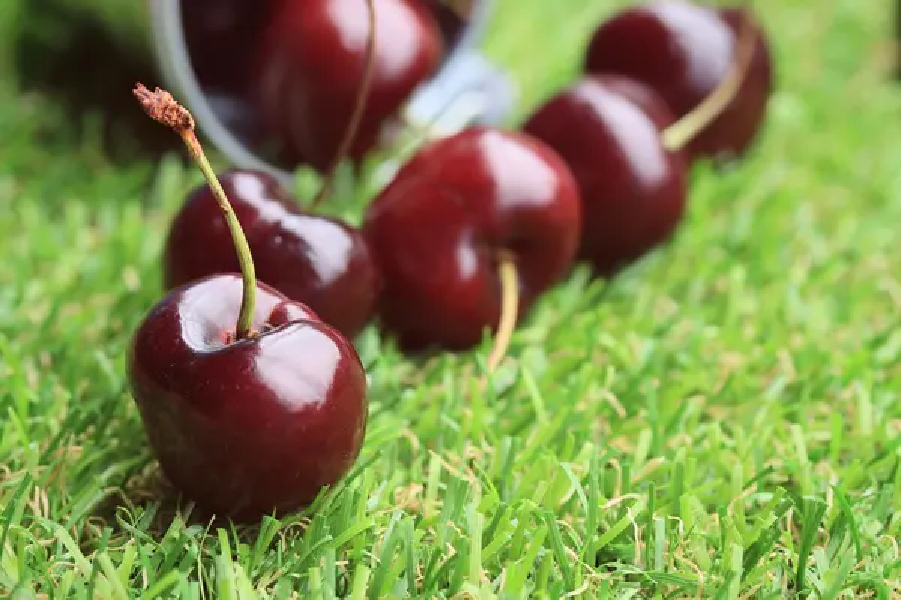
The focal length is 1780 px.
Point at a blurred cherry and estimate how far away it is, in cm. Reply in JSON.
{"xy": [472, 236], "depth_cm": 22.3}
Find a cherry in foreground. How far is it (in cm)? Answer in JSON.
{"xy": [242, 381], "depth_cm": 17.6}
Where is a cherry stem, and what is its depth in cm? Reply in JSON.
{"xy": [186, 134], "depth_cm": 17.7}
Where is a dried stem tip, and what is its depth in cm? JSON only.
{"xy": [164, 108], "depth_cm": 17.2}
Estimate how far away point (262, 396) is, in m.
0.177
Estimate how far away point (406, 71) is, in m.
0.254
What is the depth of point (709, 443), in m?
0.208
